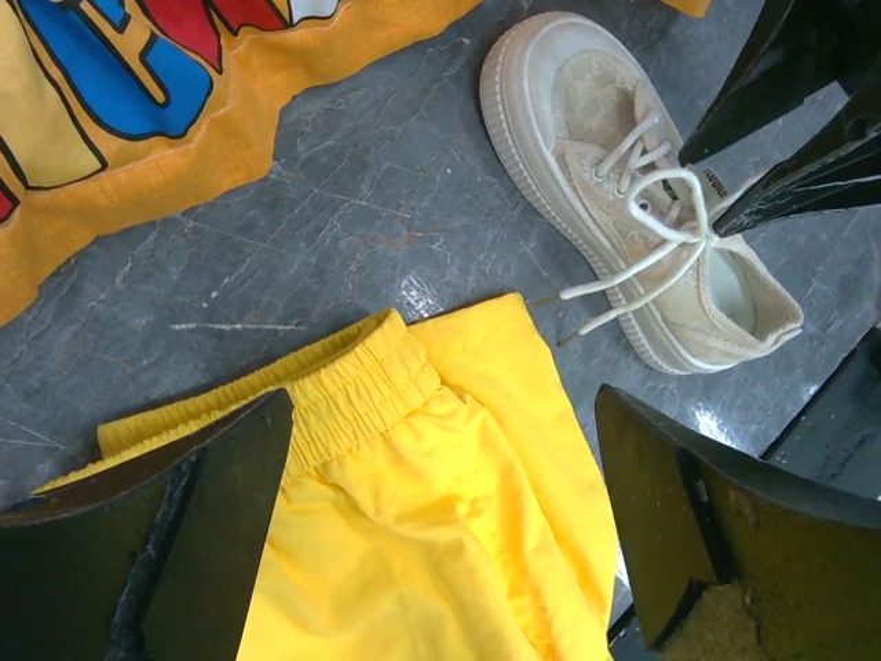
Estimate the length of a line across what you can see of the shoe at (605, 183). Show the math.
Real size ≈ 24.2 cm
Edges: (511, 29), (718, 370)
Size in pixels = √((718 - 511)² + (370 - 29)²) = 399 px
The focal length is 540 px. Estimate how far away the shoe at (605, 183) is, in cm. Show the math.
Depth = focal length · real size / size in pixels = 540 · 24.2 / 399 = 32.8 cm
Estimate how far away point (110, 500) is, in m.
0.072
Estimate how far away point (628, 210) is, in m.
0.303
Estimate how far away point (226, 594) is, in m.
0.107
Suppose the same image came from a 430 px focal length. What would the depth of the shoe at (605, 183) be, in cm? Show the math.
Depth = focal length · real size / size in pixels = 430 · 24.2 / 399 = 26.1 cm
